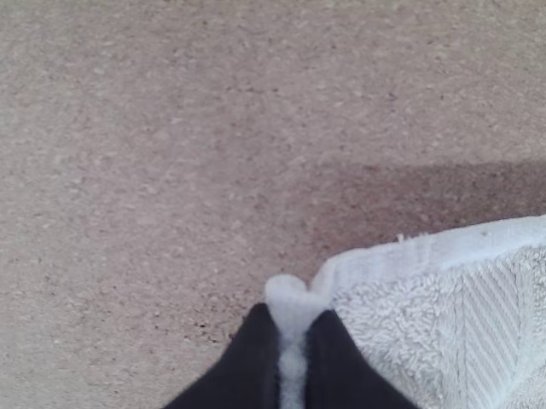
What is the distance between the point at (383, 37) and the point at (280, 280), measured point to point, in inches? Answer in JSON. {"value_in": 2.5}
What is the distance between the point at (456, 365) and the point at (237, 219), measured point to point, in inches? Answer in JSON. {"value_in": 3.4}
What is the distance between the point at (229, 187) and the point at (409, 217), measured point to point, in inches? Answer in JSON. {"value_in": 1.7}
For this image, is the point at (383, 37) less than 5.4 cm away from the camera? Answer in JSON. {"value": false}
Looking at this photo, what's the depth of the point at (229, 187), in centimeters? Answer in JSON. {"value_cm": 10.8}
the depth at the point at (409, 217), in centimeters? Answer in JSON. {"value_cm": 11.2}
